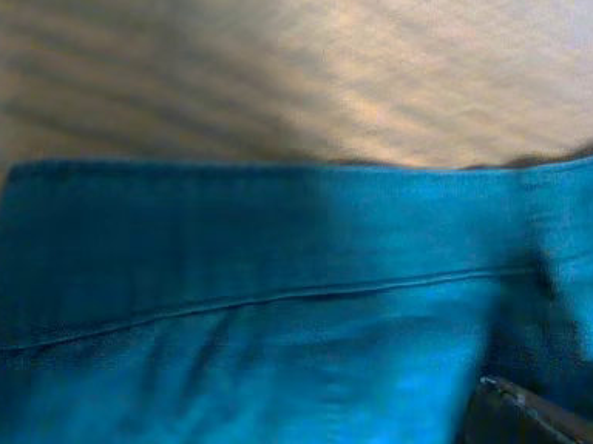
the garment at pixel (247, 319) forward separation from the gripper tips along the gripper's axis: 5.0 cm.
the garment left-right offset from the fingertips: 0.5 cm right.
